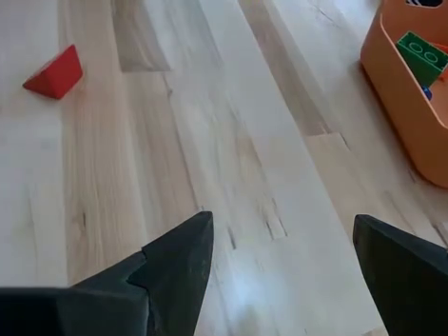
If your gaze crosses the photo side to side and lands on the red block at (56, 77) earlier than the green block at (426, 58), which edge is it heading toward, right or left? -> right
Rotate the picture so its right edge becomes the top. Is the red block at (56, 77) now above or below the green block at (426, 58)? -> below
